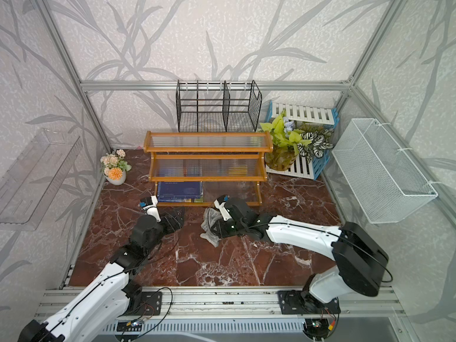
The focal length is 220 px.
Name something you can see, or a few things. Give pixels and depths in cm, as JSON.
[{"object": "spotted leaf plant", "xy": [320, 143], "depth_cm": 90.0}, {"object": "green potted plant", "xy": [285, 142], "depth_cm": 92.5}]
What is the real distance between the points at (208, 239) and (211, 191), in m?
0.297
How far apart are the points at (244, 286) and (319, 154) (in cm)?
59.0
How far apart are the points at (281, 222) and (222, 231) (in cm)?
22.5
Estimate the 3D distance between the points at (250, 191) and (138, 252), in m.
0.606
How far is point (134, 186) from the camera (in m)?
1.075
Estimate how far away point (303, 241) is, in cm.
52.7
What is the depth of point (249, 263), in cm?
84.1
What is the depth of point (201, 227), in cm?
88.4
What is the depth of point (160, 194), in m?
0.992
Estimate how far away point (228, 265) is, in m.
0.834
